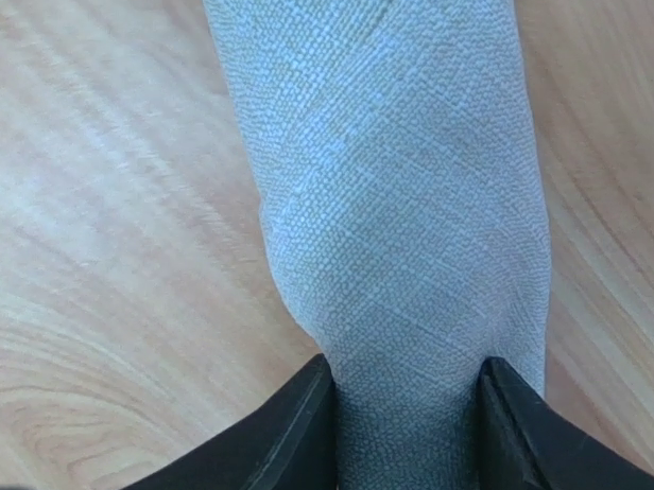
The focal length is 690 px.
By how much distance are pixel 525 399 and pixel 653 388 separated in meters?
0.063

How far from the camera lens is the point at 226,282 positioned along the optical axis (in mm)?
154

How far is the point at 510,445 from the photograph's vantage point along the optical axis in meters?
0.092

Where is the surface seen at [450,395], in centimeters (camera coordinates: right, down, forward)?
(2.3, 2.8, 12.3)

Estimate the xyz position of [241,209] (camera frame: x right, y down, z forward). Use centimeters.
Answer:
(-1.8, -0.7, 15.1)

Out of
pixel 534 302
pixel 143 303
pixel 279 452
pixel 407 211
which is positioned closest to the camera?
pixel 279 452

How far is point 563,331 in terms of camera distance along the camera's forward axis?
0.152 metres

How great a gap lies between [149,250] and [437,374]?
7.0 cm

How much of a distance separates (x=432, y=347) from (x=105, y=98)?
85mm

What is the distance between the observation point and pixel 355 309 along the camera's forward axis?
0.387 ft

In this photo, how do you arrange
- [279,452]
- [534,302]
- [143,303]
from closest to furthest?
[279,452]
[534,302]
[143,303]

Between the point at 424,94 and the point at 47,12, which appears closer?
the point at 424,94

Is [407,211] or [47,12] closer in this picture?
[407,211]

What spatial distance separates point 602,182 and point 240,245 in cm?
8.1

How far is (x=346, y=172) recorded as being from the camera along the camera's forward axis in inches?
4.40

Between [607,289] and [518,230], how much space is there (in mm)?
42

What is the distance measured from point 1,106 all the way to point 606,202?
0.425ft

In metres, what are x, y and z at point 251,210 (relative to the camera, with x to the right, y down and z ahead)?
(-0.016, -0.007, 0.151)

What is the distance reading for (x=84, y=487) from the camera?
0.537 feet

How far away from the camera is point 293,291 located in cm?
12.2

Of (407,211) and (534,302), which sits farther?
(534,302)

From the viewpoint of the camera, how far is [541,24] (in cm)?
14.2

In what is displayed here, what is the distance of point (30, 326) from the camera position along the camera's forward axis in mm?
158
